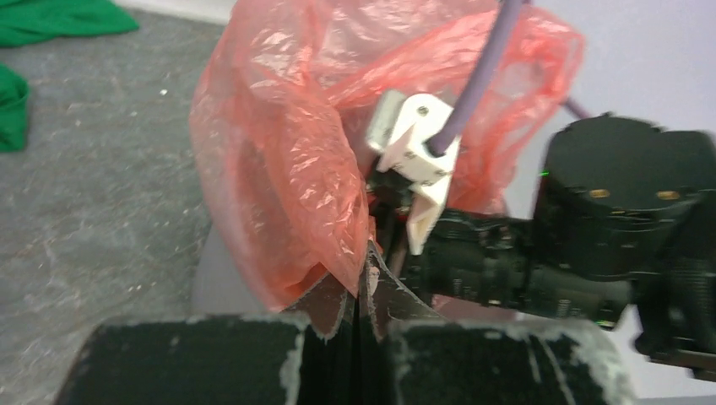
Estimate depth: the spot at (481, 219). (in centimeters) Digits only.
21.1
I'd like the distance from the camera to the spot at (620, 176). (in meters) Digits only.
0.138
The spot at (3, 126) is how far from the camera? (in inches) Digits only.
14.0
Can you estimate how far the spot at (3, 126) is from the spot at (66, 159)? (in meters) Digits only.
0.055
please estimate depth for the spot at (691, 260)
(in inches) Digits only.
6.1
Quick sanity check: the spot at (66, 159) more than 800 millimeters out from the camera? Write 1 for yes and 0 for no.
0
